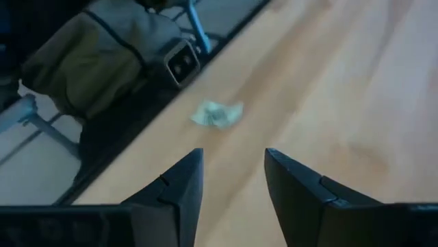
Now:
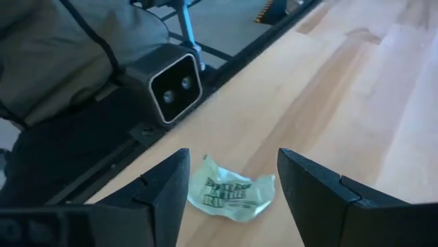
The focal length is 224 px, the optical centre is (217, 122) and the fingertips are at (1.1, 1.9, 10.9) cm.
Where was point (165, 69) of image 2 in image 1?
[173, 56]
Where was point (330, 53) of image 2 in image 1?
[292, 23]
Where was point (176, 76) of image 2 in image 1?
[180, 55]
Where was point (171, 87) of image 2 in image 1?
[177, 62]
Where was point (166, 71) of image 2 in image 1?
[174, 56]
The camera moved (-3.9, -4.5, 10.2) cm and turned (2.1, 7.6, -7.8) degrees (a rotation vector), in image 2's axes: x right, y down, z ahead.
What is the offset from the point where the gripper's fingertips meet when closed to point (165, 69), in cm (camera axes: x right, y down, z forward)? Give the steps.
Match in image 1: (173, 56)
Lens distortion: small
With the camera's turn undone = (173, 56) rotated by (-2.1, -7.6, 7.8) degrees = (151, 55)
Parallax in x = 151 − 165 = -14 px
Pixels from centre = 151 − 217 = -66 px
Depth = (focal length × move right − pixels from centre × move ahead) / parallax = (224 × (-3.9) − (-66) × 10.2) / (-14) = (-873.6 − (-673.2)) / (-14) = -200.4 / (-14) = 14.3 cm
Right of the camera = (x − centre x) × depth / focal length = (165 − 217) × 14.3 / 224 = -3.3 cm
Down from the camera = (y − centre y) × depth / focal length = (69 − 122) × 14.3 / 224 = -3.4 cm
Offset = (right, down, depth) − fingertips = (-3.3, -3.4, 14.3) − (1.1, 1.9, 10.9) = (-4.4, -5.3, 3.4) cm
Between the fingers? no
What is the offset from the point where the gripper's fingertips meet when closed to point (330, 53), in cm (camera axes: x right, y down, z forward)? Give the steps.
Match in image 1: (292, 23)
Lens distortion: small
With the camera's turn undone = (292, 23) rotated by (-2.1, -7.6, 7.8) degrees = (271, 45)
Parallax in x = 271 − 330 = -59 px
Pixels from centre = 271 − 217 = 54 px
Depth = (focal length × move right − pixels from centre × move ahead) / parallax = (224 × (-3.9) − 54 × 10.2) / (-59) = (-873.6 − 550.8) / (-59) = -1424.4 / (-59) = 24.1 cm
Right of the camera = (x − centre x) × depth / focal length = (330 − 217) × 24.1 / 224 = 12.2 cm
Down from the camera = (y − centre y) × depth / focal length = (53 − 122) × 24.1 / 224 = -7.4 cm
Offset = (right, down, depth) − fingertips = (12.2, -7.4, 24.1) − (1.1, 1.9, 10.9) = (11.1, -9.3, 13.2) cm
Between the fingers? no
